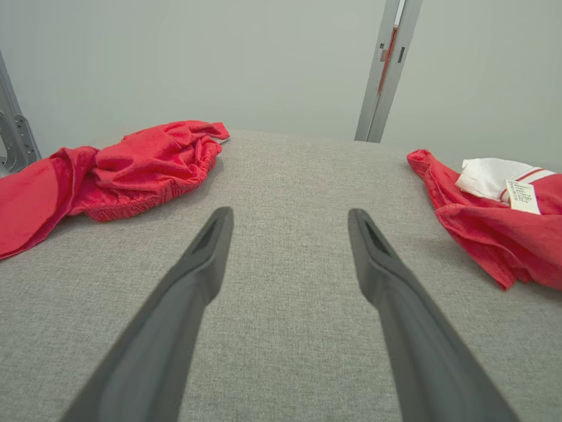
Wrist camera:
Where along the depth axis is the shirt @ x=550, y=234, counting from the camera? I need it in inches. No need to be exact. 8
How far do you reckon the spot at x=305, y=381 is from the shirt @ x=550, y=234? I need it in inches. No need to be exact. 9
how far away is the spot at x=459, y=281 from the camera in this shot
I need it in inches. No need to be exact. 10
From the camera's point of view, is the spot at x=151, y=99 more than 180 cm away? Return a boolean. false
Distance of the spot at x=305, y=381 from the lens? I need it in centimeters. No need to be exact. 18
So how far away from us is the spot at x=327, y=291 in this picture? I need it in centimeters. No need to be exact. 23
